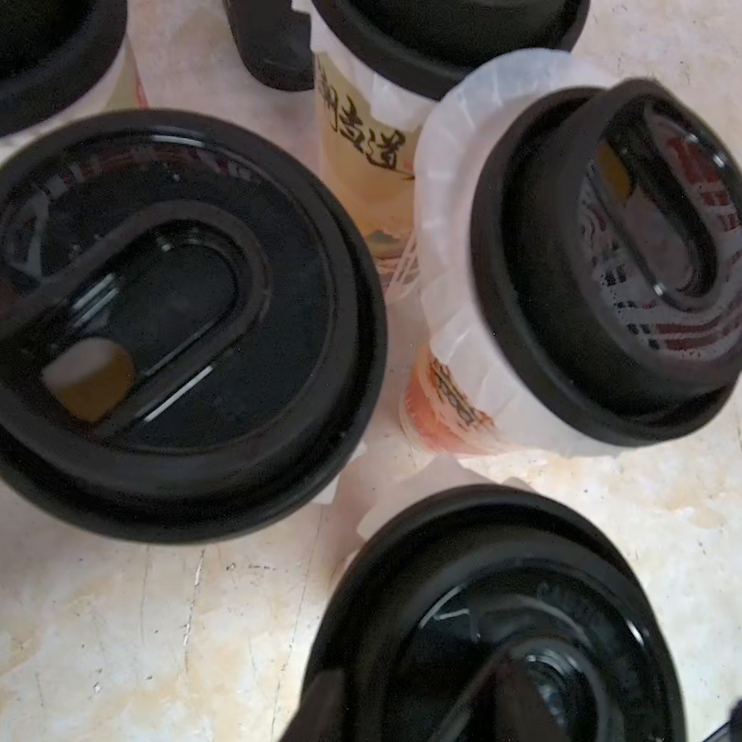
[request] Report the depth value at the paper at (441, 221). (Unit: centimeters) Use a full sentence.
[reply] Measured from the camera, the paper at (441, 221) is 12.5 centimeters away.
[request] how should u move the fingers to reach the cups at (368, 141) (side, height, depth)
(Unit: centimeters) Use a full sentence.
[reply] The hand-frame displacement from the fingertips to the cups at (368, 141) is 1.7 centimeters to the left, 9.4 centimeters up and 12.1 centimeters forward.
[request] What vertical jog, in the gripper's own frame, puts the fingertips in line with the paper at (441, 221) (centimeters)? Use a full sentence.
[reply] Seen from the wrist camera, the paper at (441, 221) sits off the gripper axis vertically, at 7.5 centimeters up.
